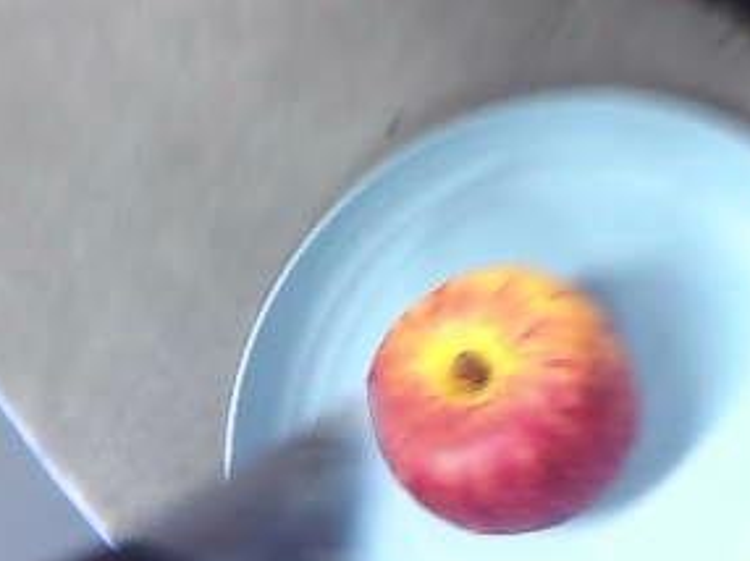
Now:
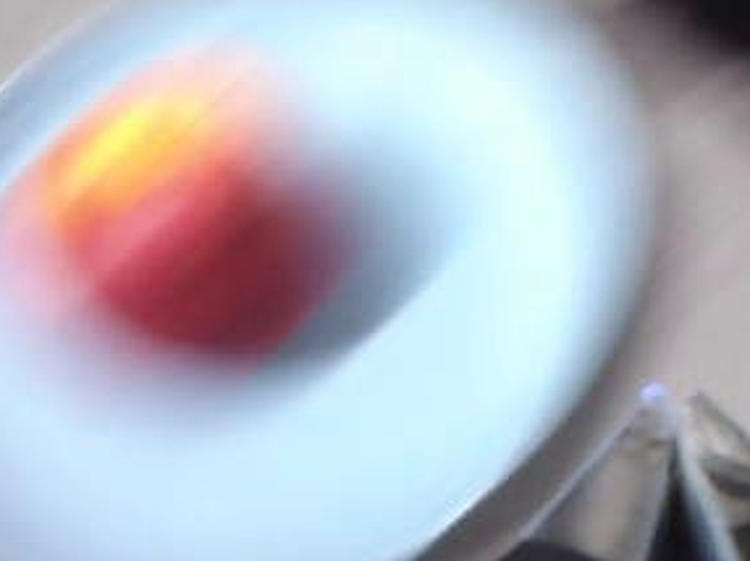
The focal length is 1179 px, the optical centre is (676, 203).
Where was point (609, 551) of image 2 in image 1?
on the gripper
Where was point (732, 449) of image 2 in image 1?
on the gripper
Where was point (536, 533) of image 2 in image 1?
on the gripper
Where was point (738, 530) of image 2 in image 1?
on the gripper
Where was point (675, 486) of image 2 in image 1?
on the gripper
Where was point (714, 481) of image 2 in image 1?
on the gripper
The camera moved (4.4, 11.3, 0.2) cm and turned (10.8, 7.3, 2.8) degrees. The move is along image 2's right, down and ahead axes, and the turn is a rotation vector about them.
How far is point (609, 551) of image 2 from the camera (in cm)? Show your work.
Same point in image 1: it moves with the camera, so can't triangulate
Depth by eye ≈ 9.5 cm
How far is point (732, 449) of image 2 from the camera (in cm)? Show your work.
Same point in image 1: it moves with the camera, so can't triangulate
Depth by eye ≈ 11.7 cm
